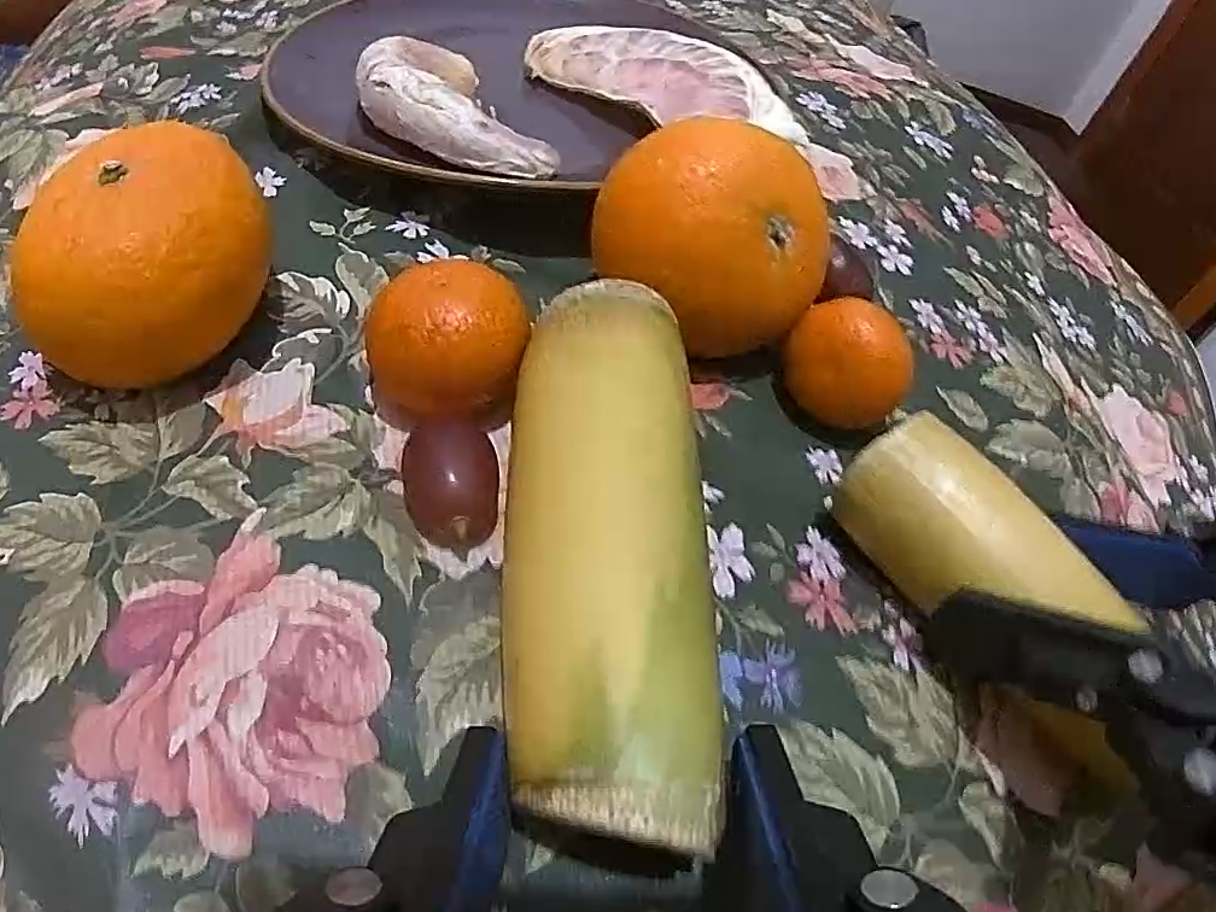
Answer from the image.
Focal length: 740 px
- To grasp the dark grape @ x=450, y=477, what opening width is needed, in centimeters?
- 1.9 centimeters
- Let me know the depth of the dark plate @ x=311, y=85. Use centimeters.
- 20.1 centimeters
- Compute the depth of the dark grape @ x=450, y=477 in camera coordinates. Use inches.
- 5.4 inches
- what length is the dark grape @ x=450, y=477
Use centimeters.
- 2.6 centimeters
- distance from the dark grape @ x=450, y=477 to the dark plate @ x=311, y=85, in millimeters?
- 178 millimeters
